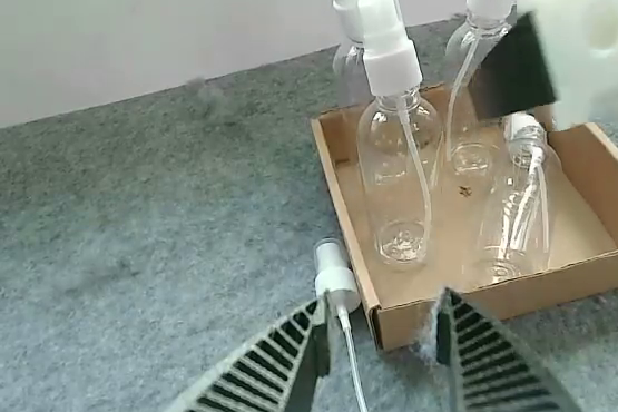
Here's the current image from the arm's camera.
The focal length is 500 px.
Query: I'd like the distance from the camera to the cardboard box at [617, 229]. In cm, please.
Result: approximately 27.0 centimeters
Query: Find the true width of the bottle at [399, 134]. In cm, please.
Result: approximately 3.8 centimeters
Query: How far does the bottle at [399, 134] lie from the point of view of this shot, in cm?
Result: approximately 22.4 centimeters
